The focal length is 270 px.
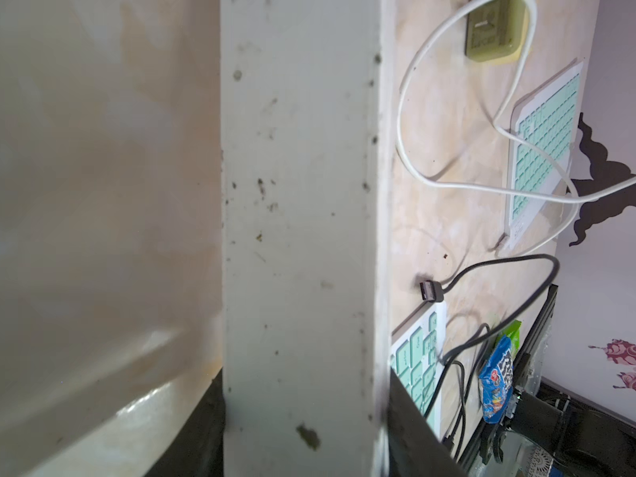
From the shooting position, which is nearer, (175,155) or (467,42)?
(175,155)

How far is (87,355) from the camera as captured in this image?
0.075 meters

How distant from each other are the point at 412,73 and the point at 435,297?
148mm

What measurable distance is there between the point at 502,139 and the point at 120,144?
30.5cm

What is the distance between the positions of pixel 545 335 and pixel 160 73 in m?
0.837

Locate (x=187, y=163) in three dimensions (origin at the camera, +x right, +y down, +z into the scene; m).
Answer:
(-0.042, -0.023, 0.083)

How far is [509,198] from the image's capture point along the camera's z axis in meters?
0.301

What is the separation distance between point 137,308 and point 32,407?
33 mm

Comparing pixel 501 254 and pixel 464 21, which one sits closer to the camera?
pixel 464 21

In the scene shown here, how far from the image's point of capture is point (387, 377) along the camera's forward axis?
0.064 metres

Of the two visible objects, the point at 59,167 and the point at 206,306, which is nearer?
the point at 59,167

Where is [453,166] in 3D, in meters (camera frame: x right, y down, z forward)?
(0.101, -0.051, 0.206)

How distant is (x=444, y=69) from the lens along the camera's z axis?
172 millimetres

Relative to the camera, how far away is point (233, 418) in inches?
2.70

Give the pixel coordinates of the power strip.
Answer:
(300,207)

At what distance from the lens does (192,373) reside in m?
0.099

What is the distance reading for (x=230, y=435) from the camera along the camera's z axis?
0.069 m

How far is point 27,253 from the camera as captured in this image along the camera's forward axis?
2.45 inches
